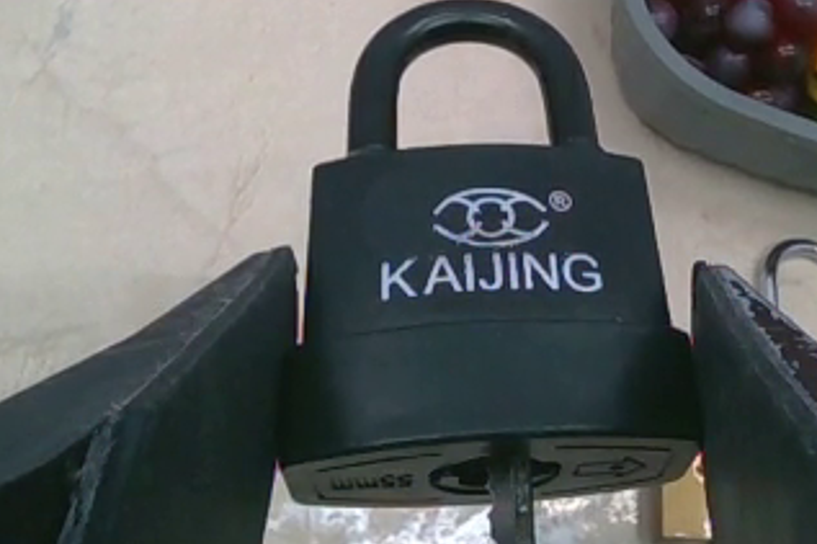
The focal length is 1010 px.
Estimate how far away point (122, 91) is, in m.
0.378
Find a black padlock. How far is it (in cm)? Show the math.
Pixel: (488, 305)
Endpoints: (310, 252), (655, 252)
Size in pixels = 655 - 310 = 345 px
Real size: about 5.1 cm
Distance = focal length * real size / size in pixels = 1010 * 5.1 / 345 = 14.9 cm
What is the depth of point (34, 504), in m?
0.074
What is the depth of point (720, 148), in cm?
41.3
